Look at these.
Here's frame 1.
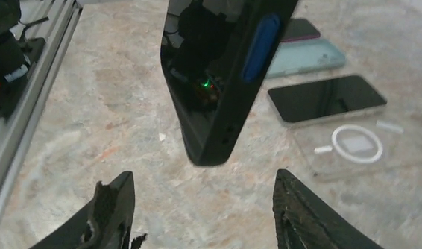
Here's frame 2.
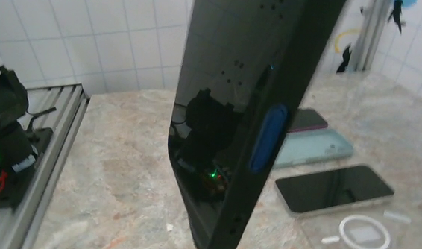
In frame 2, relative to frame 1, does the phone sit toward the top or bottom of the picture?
bottom
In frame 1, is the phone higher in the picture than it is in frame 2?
yes
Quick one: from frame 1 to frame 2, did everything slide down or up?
down
